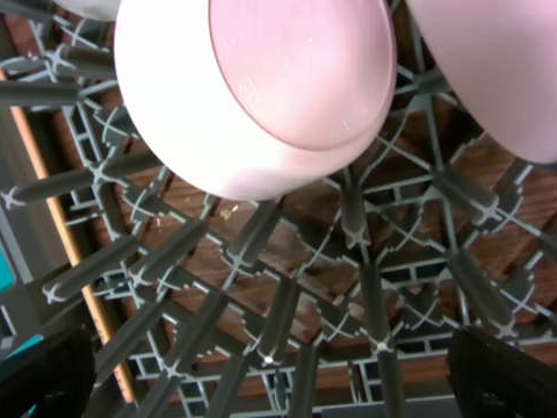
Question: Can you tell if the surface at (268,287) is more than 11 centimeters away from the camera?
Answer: yes

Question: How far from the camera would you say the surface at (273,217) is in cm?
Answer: around 24.0 centimeters

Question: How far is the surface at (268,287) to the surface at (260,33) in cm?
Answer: around 18.3 centimeters

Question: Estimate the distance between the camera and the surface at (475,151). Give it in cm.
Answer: around 22.4 centimeters

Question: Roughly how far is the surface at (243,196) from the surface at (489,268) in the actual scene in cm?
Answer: around 17.1 centimeters

